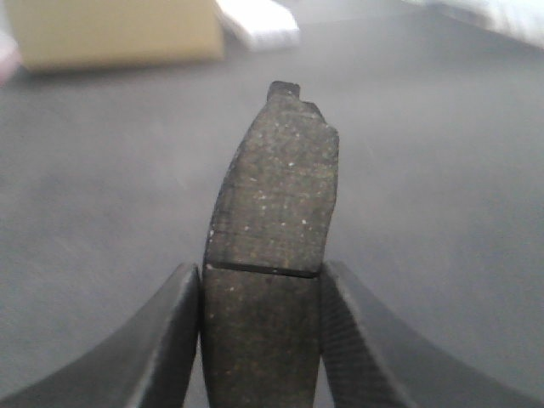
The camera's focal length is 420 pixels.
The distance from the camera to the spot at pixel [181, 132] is 67 centimeters.
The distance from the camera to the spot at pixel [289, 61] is 95 centimeters.
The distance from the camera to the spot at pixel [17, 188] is 55 centimeters.
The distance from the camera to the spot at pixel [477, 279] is 40 centimeters.
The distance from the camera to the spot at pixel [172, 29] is 94 centimeters.
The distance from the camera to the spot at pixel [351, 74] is 87 centimeters.
